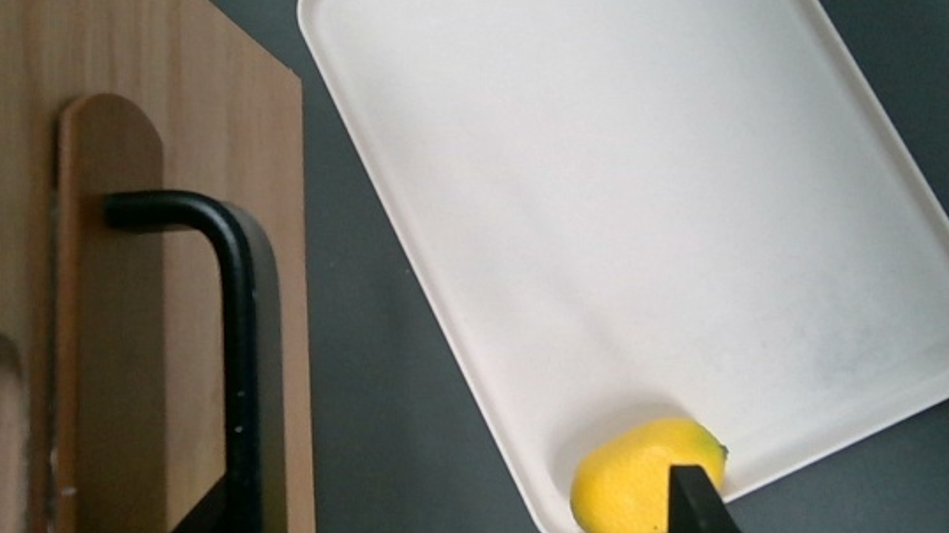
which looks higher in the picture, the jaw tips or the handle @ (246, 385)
the handle @ (246, 385)
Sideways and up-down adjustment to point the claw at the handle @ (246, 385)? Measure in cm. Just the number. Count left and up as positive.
3.9, 3.0
